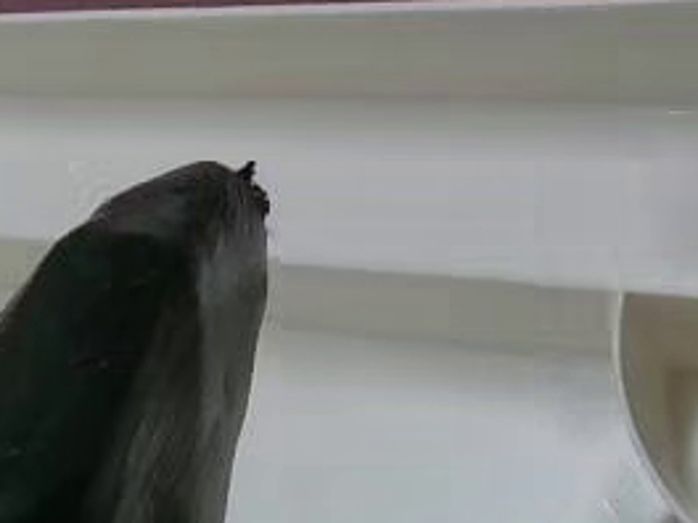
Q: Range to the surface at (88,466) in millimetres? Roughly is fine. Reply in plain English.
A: Along the camera's viewing axis, the surface at (88,466) is 65 millimetres out.
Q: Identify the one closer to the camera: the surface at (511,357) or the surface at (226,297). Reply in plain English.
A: Out of the surface at (511,357) and the surface at (226,297), closest to the camera is the surface at (226,297).
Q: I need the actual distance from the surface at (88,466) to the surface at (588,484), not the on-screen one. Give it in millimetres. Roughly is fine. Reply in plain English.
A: The surface at (88,466) and the surface at (588,484) are 114 millimetres apart.
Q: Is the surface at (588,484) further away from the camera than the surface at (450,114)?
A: no
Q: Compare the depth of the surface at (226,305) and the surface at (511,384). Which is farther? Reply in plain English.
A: Between the surface at (226,305) and the surface at (511,384), the one lying at greater depth is the surface at (511,384).
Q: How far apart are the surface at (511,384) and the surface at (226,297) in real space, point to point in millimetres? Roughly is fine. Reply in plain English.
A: As the crow flies, the surface at (511,384) to the surface at (226,297) is 94 millimetres.
